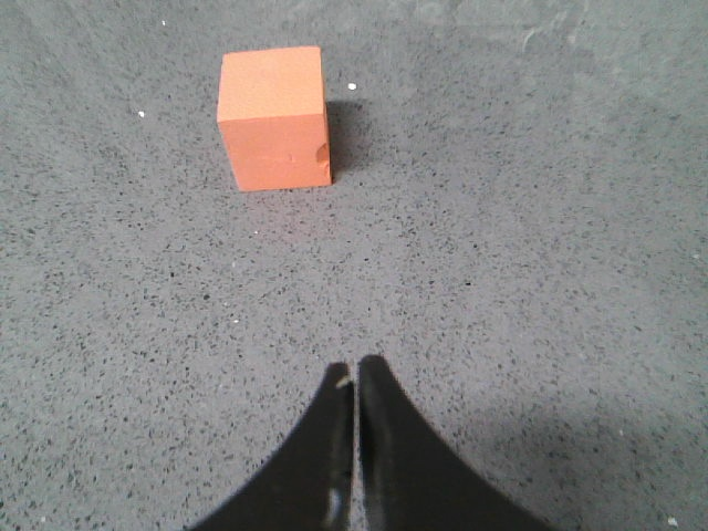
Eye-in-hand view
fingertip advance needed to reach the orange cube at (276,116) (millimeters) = 210
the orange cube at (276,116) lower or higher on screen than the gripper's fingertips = higher
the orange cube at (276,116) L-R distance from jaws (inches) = left: 1.7
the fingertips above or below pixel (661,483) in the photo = above
